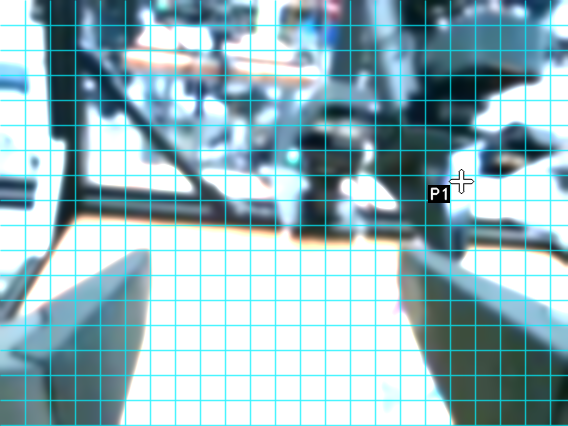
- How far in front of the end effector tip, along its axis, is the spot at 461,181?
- 165 mm
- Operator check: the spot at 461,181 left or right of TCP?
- right
